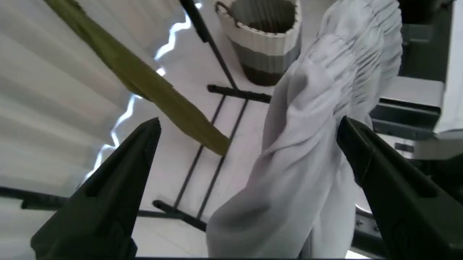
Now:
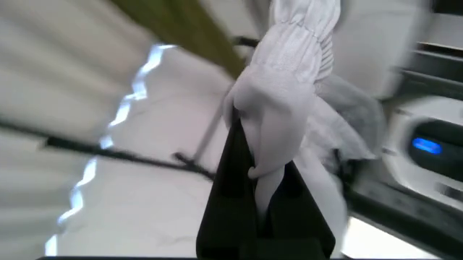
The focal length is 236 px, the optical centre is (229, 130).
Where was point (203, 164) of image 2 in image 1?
[182, 209]
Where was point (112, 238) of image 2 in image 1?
out of view
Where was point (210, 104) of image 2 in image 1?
[185, 149]
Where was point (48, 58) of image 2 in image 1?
[17, 117]
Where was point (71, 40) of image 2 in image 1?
[43, 98]
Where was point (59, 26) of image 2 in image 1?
[31, 86]
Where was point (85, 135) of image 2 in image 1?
[54, 192]
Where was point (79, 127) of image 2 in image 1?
[47, 185]
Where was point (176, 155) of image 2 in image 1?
[153, 204]
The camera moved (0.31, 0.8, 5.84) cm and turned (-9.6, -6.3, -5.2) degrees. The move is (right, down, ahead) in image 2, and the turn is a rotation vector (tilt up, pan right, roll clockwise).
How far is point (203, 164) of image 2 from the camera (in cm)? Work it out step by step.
Match in image 1: (182, 209)
Lens distortion: small
Without the rotation = (182, 209) rotated by (9.6, 6.3, 5.2) degrees = (205, 163)
Disparity in x = 205 - 203 = 2 px, too small to triangulate
Estimated depth ≈ 121.0 cm
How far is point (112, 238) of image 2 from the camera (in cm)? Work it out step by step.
Match in image 1: out of view, so can't triangulate
Estimated depth ≈ 129.0 cm
